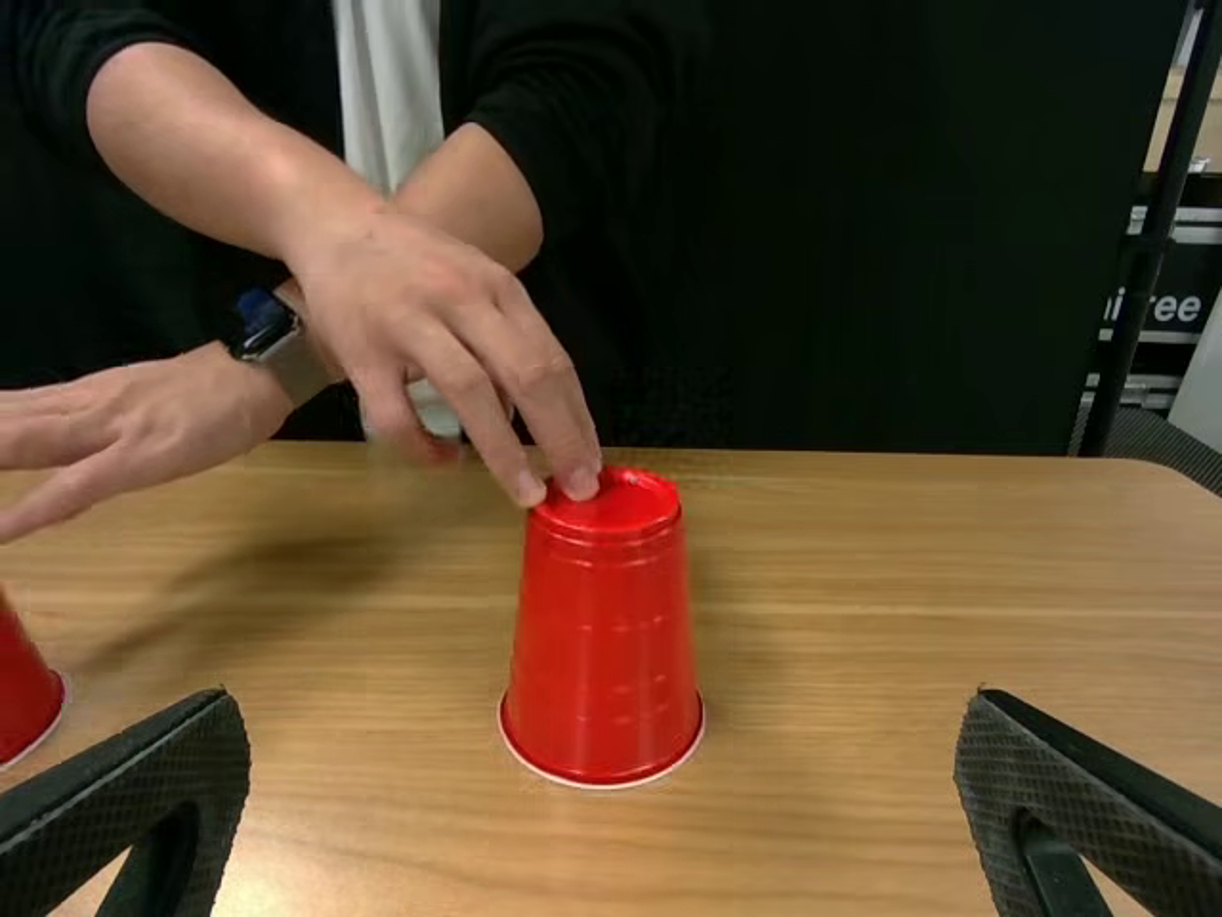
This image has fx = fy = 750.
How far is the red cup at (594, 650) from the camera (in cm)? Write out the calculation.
Real size ≈ 11.9 cm
Edge pixels: (578, 503), (609, 786)
Apparent size = √((609 - 578)² + (786 - 503)²) = 285 px
Distance = focal length × real size / apparent size = 750 × 11.9 / 285 = 31.3 cm
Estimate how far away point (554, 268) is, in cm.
66.8
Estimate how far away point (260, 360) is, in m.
0.36
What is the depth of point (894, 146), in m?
0.79
